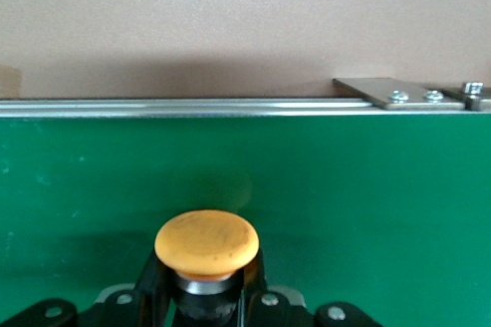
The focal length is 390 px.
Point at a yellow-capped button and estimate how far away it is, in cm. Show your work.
Location: (206, 244)
Edge pixels: (154, 244), (258, 244)
Apparent span = 258 - 154 = 104 px
Actual span ≈ 3.8 cm
Depth = focal length · actual span / apparent span = 390 · 3.8 / 104 = 14.2 cm
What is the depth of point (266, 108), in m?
0.16
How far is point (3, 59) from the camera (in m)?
0.21
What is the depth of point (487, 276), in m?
0.18
